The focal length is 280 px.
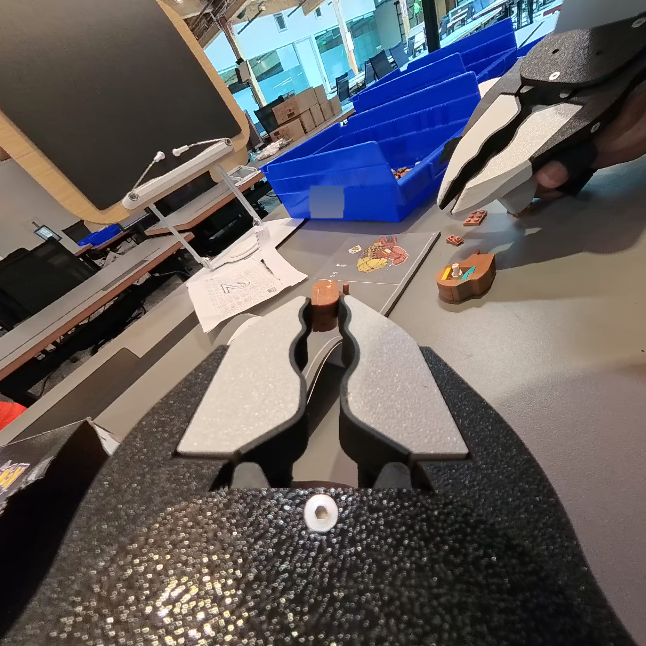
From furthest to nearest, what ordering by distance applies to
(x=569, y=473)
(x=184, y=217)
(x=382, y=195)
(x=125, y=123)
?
(x=184, y=217)
(x=125, y=123)
(x=382, y=195)
(x=569, y=473)

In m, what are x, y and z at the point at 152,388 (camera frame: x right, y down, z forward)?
(-0.195, 0.075, 0.322)

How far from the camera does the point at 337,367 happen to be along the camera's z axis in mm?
229

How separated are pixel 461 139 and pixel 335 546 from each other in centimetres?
29.1

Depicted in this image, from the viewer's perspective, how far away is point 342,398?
7.5 cm

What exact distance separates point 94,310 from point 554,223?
167.6 centimetres

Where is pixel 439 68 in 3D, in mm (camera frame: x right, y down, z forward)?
(222, -482, 528)

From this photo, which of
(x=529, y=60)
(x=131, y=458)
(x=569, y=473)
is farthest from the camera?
(x=529, y=60)

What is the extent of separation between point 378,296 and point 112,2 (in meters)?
0.599

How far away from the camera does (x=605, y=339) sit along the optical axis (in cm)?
16.1

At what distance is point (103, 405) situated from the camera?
1.113 ft

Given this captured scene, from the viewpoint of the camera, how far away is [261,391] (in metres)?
0.077

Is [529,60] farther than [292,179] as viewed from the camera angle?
No

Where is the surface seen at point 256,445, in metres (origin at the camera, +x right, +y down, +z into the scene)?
(-0.015, 0.028, 0.064)

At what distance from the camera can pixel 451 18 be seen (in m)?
4.469

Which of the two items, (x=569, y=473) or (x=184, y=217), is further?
(x=184, y=217)

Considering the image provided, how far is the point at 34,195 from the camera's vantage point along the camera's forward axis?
5.000 m

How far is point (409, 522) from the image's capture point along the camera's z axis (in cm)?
4.8

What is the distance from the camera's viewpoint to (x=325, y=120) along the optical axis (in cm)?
248.6

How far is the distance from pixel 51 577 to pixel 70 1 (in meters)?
0.678

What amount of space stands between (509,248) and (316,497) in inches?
10.93

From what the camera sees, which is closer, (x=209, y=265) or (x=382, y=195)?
(x=382, y=195)

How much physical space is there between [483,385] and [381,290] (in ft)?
0.431
